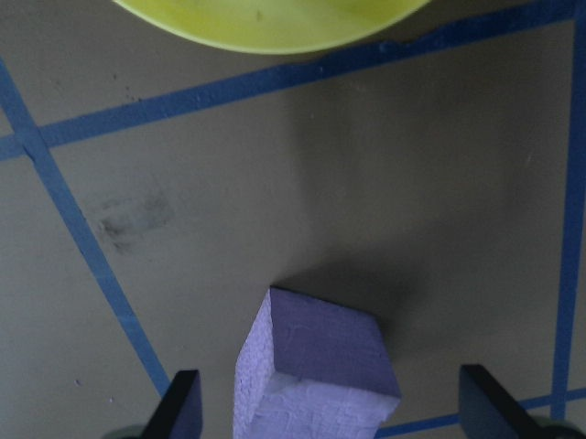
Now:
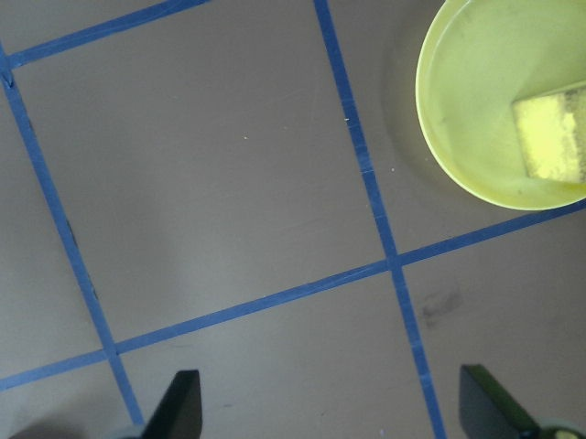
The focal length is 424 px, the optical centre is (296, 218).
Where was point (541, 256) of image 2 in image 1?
[308, 146]
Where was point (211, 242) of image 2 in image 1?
out of view
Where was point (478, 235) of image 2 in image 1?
[187, 99]
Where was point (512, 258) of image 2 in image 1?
[254, 146]
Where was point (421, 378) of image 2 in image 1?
[122, 320]
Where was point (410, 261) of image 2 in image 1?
[62, 139]
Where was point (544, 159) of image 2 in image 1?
out of view
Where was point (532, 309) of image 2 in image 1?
[292, 232]
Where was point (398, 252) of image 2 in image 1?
[36, 123]
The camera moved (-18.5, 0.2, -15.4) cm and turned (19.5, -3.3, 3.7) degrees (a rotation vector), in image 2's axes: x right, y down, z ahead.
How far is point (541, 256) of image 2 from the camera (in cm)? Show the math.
In image 1: (308, 146)
Lens distortion: small
Corrected for the turn = (308, 146) rotated by (-19.5, 3.3, -3.7) degrees = (333, 290)
Disparity in x = 333 - 541 = -208 px
Pixels from centre = 333 - 296 = 37 px
Depth = (focal length × move right - pixels from centre × move ahead) / disparity = (424 × (-18.5) - 37 × (-15.4)) / (-208) = (-7844 - (-569.8)) / (-208) = -7274.2 / (-208) = 35.0 cm
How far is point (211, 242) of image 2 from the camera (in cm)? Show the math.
In image 1: out of view, so can't triangulate
Estimated depth ≈ 34.0 cm
